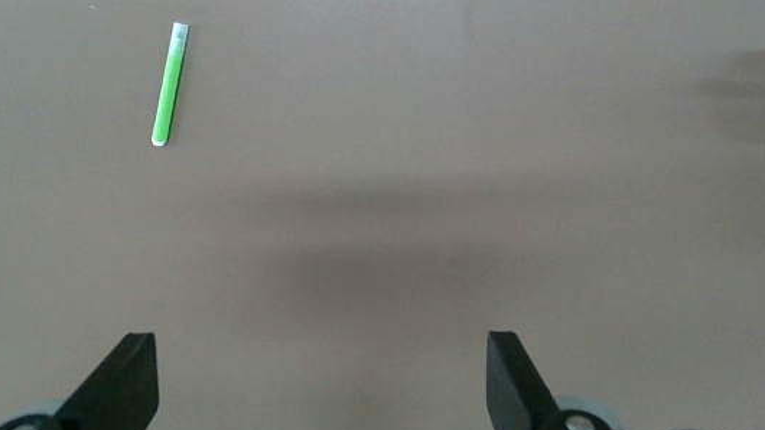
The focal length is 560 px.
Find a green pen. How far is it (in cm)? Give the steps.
Location: (178, 33)
Opposite edges: (158, 146), (181, 23)
Apparent size = √((181 − 158)² + (146 − 23)²) = 125 px
Real size ≈ 13.2 cm
Distance from the camera = focal length × real size / apparent size = 560 × 13.2 / 125 = 59.1 cm
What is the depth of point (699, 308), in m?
0.569
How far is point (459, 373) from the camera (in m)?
0.598
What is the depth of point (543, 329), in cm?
58.5
